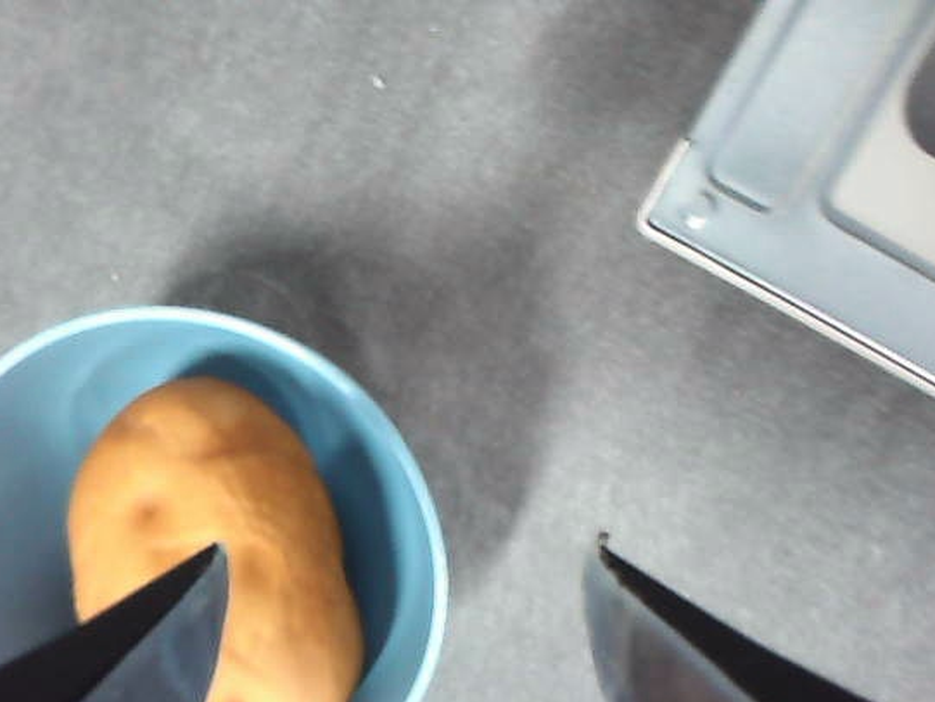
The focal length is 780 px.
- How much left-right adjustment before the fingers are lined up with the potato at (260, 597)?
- left by 3.2 centimeters
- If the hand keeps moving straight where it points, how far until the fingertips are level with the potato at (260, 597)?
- approx. 2.2 centimeters
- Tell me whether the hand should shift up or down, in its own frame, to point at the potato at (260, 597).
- down
